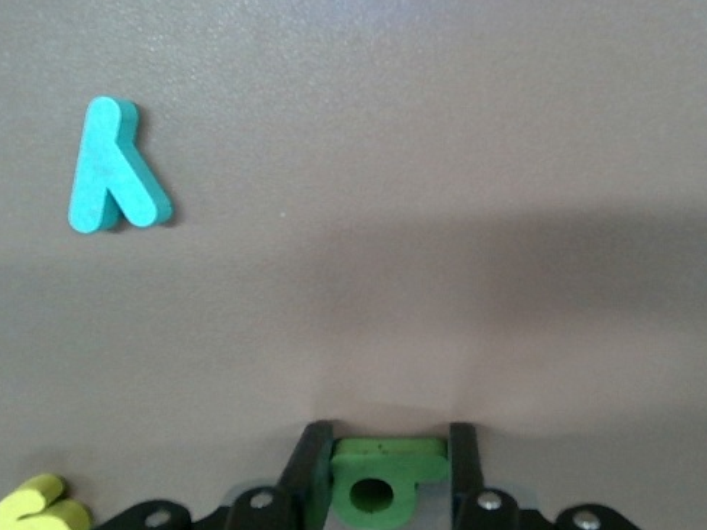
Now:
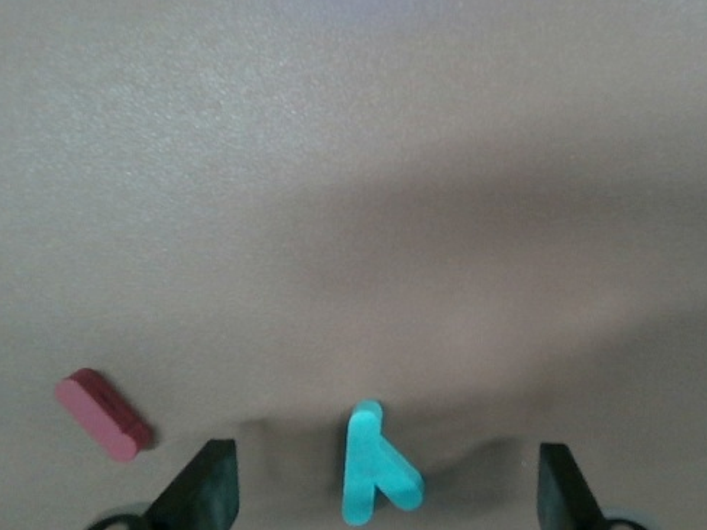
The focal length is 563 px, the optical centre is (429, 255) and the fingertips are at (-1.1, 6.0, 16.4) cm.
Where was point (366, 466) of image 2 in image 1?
[100, 163]
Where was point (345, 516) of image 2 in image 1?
[71, 216]
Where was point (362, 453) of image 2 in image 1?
[97, 146]
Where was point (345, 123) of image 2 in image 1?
out of view
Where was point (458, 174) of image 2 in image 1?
out of view
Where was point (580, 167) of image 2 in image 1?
out of view
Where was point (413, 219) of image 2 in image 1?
out of view
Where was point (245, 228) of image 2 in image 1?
out of view
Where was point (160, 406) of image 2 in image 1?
out of view
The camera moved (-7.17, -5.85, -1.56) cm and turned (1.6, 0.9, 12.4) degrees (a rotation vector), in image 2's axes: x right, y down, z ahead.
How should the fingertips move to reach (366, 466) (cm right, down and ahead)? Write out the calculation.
Match in image 1: (100, 163)
Lens distortion: small
With the camera's turn undone = (100, 163) rotated by (-1.6, -0.9, -12.4) degrees = (78, 252)
Shift in x = 78 - 366 = -288 px
Pixels from centre = 78 - 429 = -351 px
Depth = (focal length × move right - pixels from centre × move ahead) / shift = (563 × (-7.17) - (-351) × (-1.56)) / (-288) = (-4036.71 - 547.56) / (-288) = -4584.27 / (-288) = 15.9 cm
Right of the camera = (x - centre x) × depth / focal length = (366 - 429) × 15.9 / 563 = -1.8 cm
Down from the camera = (y - centre y) × depth / focal length = (466 - 255) × 15.9 / 563 = 6.0 cm
From the fingertips = (right, down, depth) - fingertips = (-1.8, 6.0, 15.9) - (-1.1, 6.0, 16.4) = (-0.7, 0.0, -0.5) cm
If I closed now, would that point be between the fingertips? yes
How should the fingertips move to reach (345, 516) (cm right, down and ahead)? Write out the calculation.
Match in image 1: (71, 216)
Lens distortion: small
With the camera's turn undone = (71, 216) rotated by (-1.6, -0.9, -12.4) degrees = (60, 311)
Shift in x = 60 - 345 = -285 px
Pixels from centre = 60 - 429 = -369 px
Depth = (focal length × move right - pixels from centre × move ahead) / shift = (563 × (-7.17) - (-369) × (-1.56)) / (-285) = (-4036.71 - 575.64) / (-285) = -4612.35 / (-285) = 16.2 cm
Right of the camera = (x - centre x) × depth / focal length = (345 - 429) × 16.2 / 563 = -2.4 cm
Down from the camera = (y - centre y) × depth / focal length = (516 - 255) × 16.2 / 563 = 7.5 cm
From the fingertips = (right, down, depth) - fingertips = (-2.4, 7.5, 16.2) - (-1.1, 6.0, 16.4) = (-1.3, 1.5, -0.2) cm
If I closed now, would that point be between the fingertips? maybe
